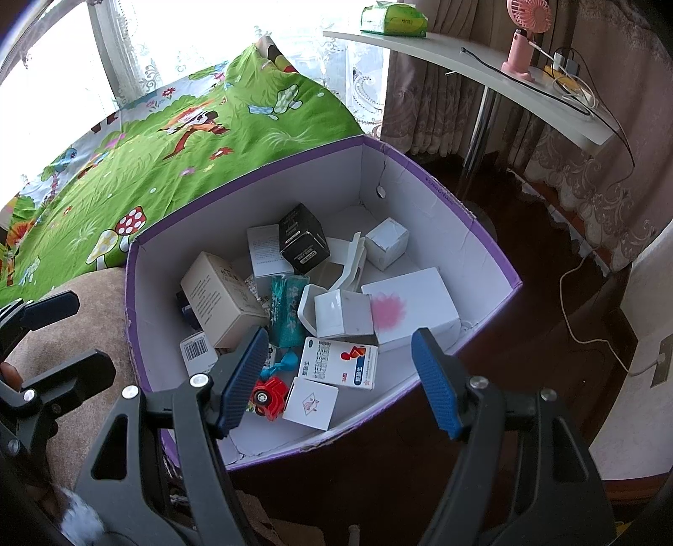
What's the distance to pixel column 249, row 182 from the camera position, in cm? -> Its depth is about 25.9 centimeters.
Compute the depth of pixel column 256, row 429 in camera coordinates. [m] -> Roughly 0.216 meters.
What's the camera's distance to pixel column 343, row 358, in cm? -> Depth: 22.3 centimeters.
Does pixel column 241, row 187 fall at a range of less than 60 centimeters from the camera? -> Yes
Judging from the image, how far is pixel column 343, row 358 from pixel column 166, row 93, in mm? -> The distance is about 803 millimeters.
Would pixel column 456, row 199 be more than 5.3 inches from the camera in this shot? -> Yes
